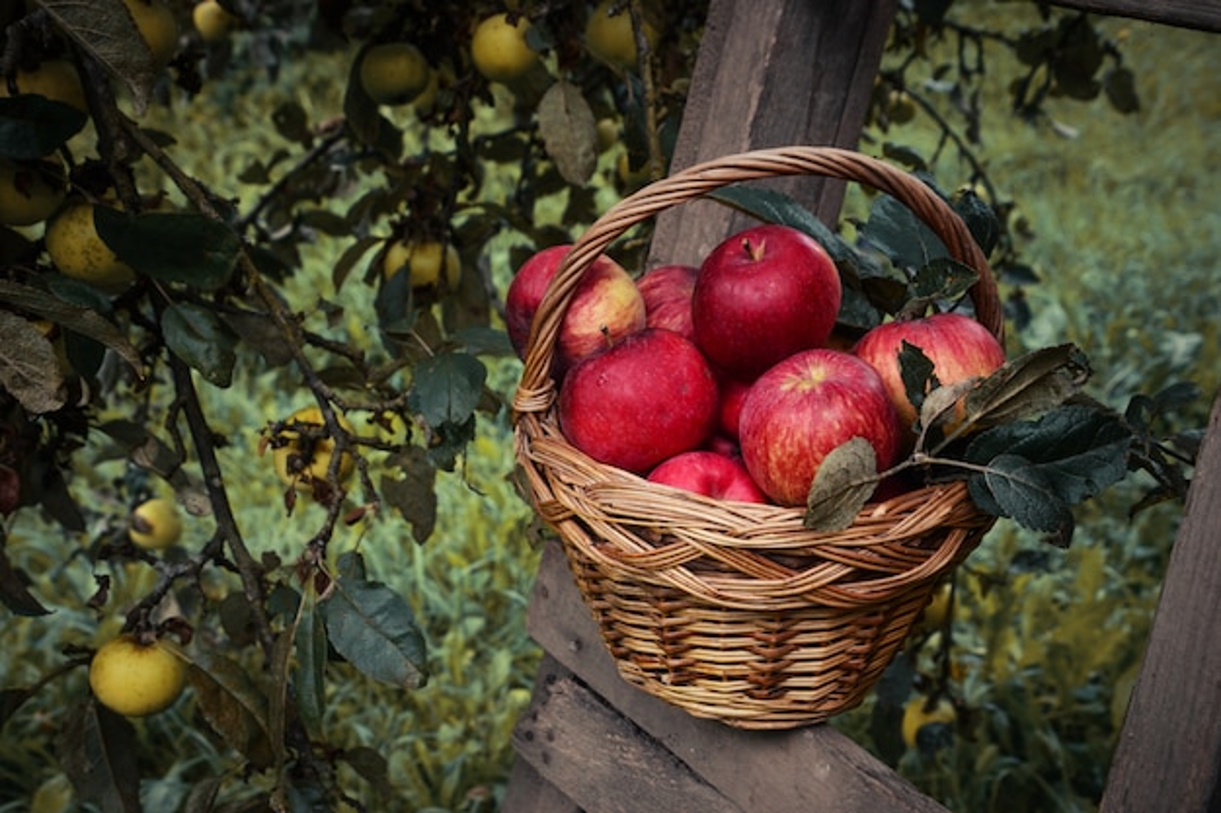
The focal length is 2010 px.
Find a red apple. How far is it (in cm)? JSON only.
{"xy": [812, 420], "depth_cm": 96.1}
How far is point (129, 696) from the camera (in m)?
1.157
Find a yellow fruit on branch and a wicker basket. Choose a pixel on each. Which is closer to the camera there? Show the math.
Yellow fruit on branch: pixel (137, 677), depth: about 115.4 cm
Wicker basket: pixel (744, 560), depth: about 94.5 cm
Depths: 94.5 < 115.4
Answer: wicker basket
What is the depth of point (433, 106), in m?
1.477
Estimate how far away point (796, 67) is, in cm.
120.3
